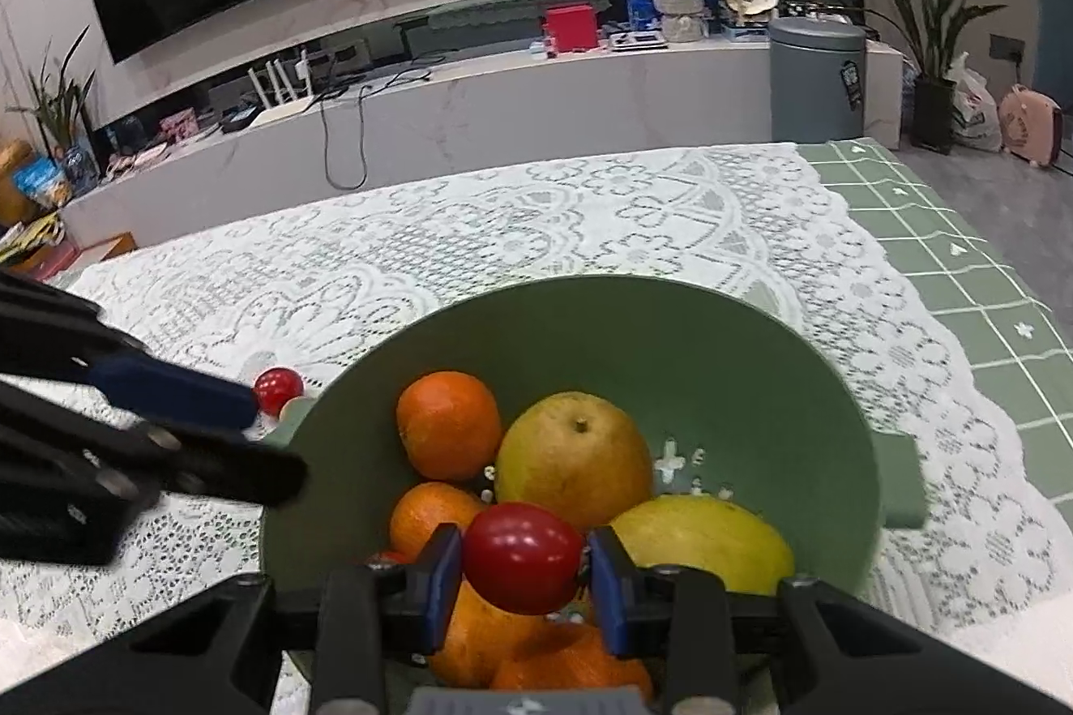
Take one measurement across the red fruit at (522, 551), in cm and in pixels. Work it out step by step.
True span: about 2.6 cm
Edge pixels: (510, 612), (532, 505)
Span in pixels = sqrt((532 - 510)^2 + (612 - 505)^2) = 109 px
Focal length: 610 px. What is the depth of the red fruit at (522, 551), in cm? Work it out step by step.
Distance = focal length * true span / span in pixels = 610 * 2.6 / 109 = 14.6 cm
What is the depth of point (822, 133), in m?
1.24
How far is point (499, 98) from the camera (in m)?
1.46
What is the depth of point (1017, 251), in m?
1.04
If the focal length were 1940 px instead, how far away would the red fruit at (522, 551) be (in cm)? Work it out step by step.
Distance = focal length * true span / span in pixels = 1940 * 2.6 / 109 = 46.3 cm
